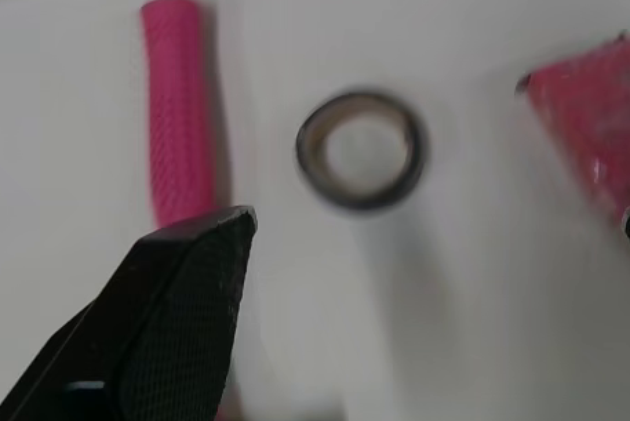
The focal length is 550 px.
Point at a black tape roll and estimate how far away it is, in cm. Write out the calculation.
Position in the image: (360, 101)
Endpoints: (319, 106), (407, 194)
Size in the image = √((407 - 319)² + (194 - 106)²) = 124 px
Actual size ≈ 4.5 cm
Depth = focal length × actual size / size in the image = 550 × 4.5 / 124 = 20.0 cm
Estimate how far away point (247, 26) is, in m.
0.214
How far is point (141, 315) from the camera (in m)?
0.061
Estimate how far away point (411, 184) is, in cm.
18.2
